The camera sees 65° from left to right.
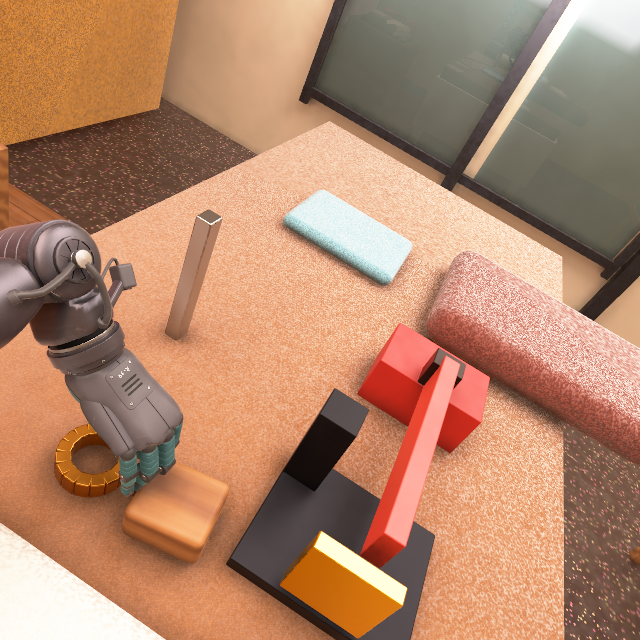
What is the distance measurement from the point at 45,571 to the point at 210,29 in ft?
10.38

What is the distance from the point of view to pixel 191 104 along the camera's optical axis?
10.493ft

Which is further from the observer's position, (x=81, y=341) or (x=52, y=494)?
(x=52, y=494)

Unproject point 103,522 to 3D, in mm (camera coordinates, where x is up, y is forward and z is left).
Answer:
(-219, 541, 234)

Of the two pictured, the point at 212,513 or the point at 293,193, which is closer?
the point at 212,513

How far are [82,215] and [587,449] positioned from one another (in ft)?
8.17

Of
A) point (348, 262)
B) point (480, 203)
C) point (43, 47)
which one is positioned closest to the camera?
point (348, 262)

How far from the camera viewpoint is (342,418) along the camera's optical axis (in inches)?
22.67

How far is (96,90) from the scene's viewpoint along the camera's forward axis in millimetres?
2480

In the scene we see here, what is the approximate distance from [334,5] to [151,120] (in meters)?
1.23

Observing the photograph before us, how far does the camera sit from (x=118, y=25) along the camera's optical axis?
2374mm

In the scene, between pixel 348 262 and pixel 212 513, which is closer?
pixel 212 513

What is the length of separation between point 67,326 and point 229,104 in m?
3.02

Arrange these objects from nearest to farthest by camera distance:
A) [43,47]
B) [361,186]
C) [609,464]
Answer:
[361,186] → [43,47] → [609,464]

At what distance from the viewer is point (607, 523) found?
2.02 metres

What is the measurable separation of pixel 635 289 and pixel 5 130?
3187 millimetres

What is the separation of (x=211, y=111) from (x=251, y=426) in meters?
2.93

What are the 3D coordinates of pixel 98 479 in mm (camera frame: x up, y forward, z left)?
(-174, 545, 242)

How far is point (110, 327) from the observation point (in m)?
0.45

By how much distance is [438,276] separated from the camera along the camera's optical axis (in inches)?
48.68

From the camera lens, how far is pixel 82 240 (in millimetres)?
409

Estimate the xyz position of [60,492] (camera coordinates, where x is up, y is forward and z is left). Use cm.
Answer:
(-18.9, 54.6, 28.4)

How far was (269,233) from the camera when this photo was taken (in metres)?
1.08
